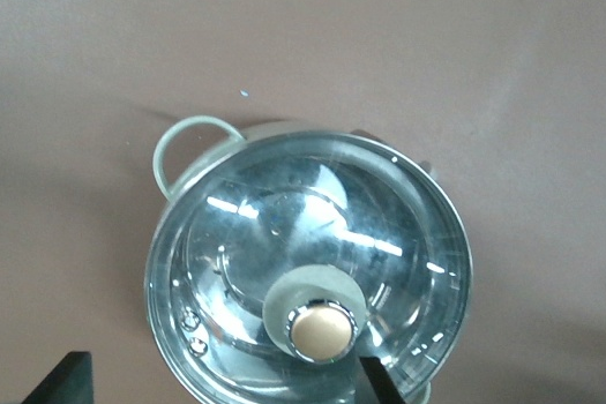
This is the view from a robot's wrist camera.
Check: the lid seen at 314,252 lies to the left of the end effector? (Y/N)
N
The lid seen at 314,252 is how far from the camera, in centimetres?
41.8 cm, roughly.
